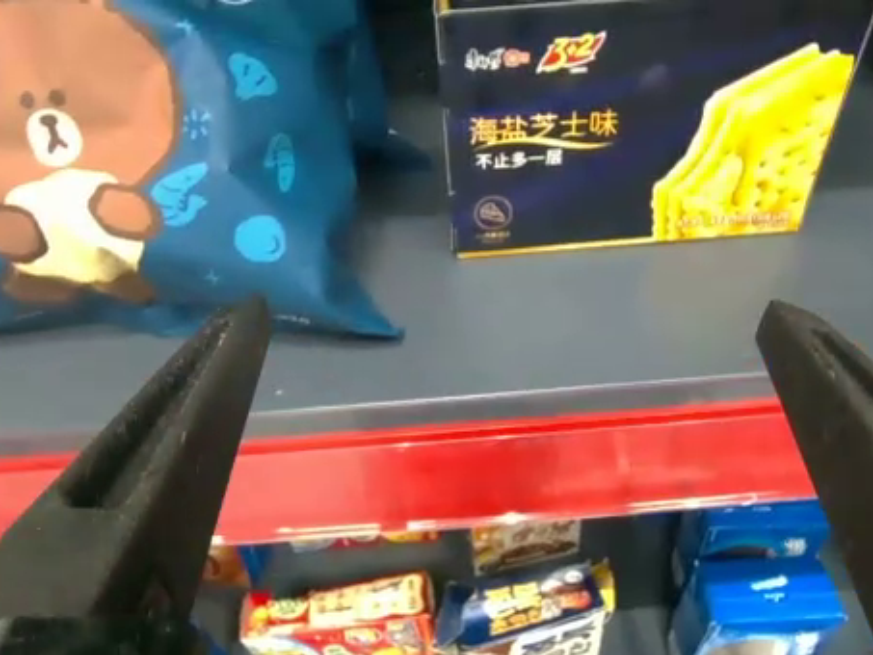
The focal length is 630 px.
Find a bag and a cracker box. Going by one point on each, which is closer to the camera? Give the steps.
Bag: pixel (101, 157), depth ≈ 21.9 cm
Cracker box: pixel (648, 126), depth ≈ 25.8 cm
Depths: 21.9 < 25.8
Closer to the camera: bag
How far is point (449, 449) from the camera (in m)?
0.233
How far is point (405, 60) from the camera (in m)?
0.427
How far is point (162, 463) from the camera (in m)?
0.082
